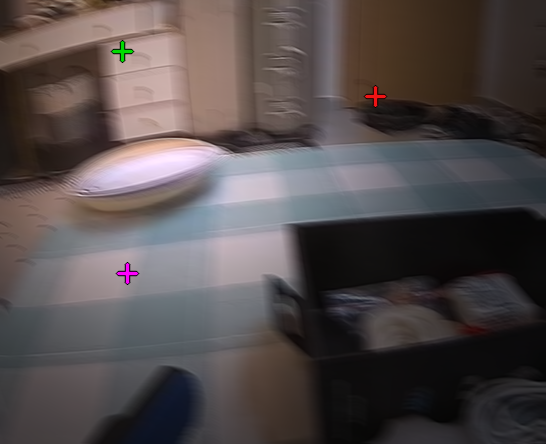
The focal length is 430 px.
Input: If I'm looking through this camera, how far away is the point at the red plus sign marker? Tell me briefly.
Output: Depth: 248 centimeters.
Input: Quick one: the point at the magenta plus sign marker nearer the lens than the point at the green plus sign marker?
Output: Yes
